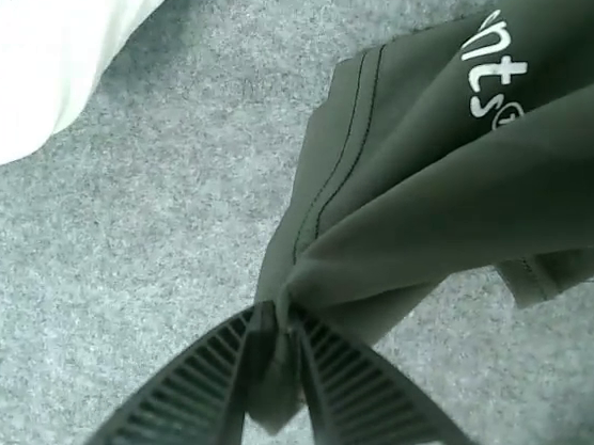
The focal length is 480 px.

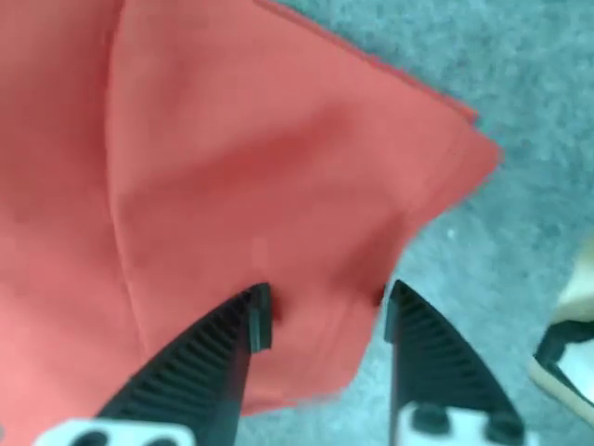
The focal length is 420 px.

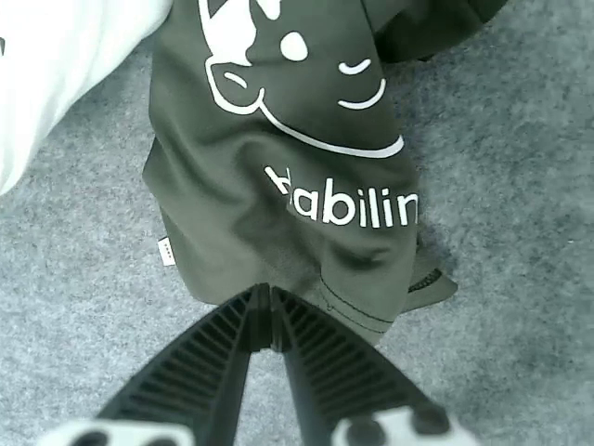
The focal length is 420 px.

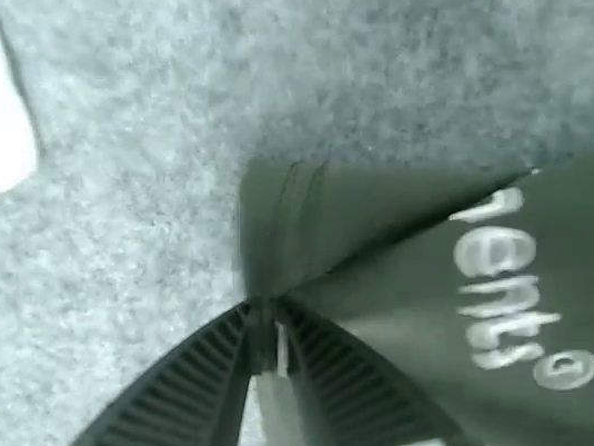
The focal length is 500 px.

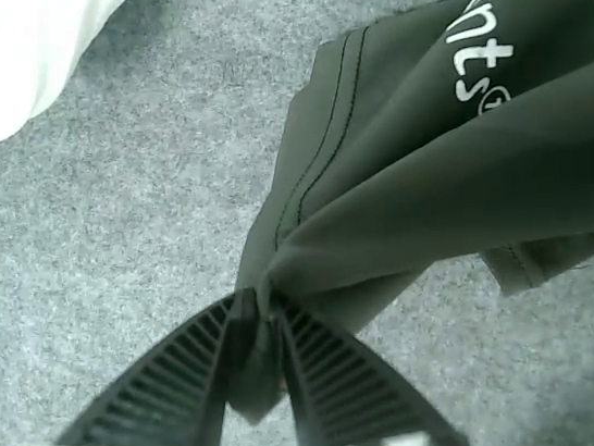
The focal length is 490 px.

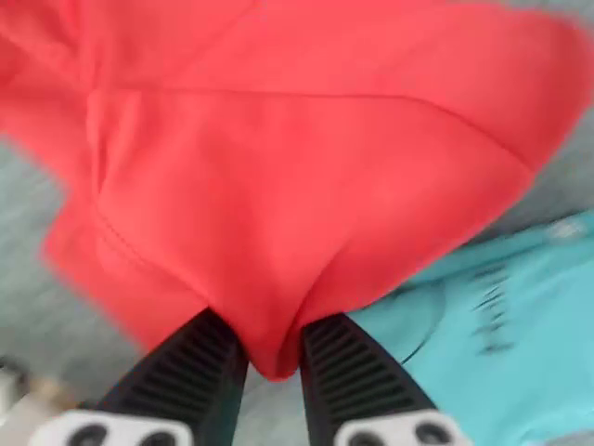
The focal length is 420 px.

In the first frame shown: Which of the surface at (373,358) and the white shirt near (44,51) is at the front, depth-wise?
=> the surface at (373,358)
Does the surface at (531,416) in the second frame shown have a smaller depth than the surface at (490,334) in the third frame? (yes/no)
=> yes
